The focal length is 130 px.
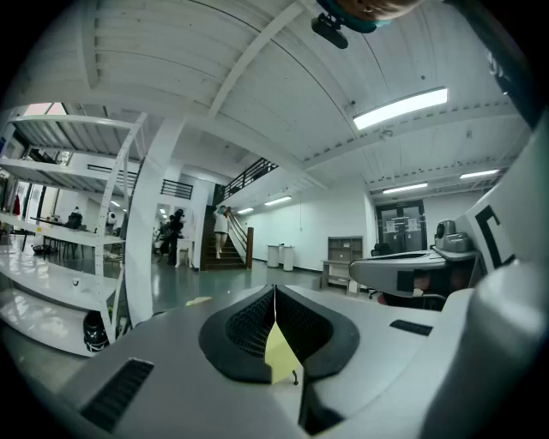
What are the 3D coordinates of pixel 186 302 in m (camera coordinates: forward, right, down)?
(1.345, -1.137, 1.051)

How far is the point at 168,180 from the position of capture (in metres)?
5.265

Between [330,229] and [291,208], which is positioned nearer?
[330,229]

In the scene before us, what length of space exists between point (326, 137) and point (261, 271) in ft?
11.600

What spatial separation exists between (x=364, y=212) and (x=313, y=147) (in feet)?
6.344

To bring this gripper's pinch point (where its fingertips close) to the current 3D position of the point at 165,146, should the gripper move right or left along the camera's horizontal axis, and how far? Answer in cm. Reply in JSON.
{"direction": "left", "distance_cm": 119.5}

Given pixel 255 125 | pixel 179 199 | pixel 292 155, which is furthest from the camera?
pixel 179 199

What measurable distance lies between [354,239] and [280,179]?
2.410 m

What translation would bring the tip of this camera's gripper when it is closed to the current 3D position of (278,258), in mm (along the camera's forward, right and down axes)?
(4171, 130, 1193)

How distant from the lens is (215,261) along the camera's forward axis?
3.491 meters

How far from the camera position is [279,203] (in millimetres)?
4813

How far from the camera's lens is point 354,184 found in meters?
2.988

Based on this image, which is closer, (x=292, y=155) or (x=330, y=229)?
(x=292, y=155)

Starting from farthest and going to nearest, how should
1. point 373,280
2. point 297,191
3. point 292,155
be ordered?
1. point 297,191
2. point 292,155
3. point 373,280

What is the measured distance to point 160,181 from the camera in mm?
1119

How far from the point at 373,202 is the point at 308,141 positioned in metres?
3.673

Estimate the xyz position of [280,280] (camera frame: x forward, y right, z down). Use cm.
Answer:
(277.7, 15.0, 133.5)

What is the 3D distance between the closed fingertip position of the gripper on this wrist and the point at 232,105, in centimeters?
217.8

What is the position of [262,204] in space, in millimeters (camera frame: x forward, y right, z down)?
(5551, -523, -733)

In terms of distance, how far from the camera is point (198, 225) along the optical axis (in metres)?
3.164

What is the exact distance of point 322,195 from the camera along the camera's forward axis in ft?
11.844

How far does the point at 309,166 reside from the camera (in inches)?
99.76

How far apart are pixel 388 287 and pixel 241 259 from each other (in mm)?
4245

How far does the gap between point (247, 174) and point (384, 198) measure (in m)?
5.451

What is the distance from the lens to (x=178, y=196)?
18.717 ft

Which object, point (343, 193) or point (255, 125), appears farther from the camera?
point (343, 193)

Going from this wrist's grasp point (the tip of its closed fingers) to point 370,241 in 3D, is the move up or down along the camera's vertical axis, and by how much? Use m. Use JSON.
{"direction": "down", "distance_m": 0.448}
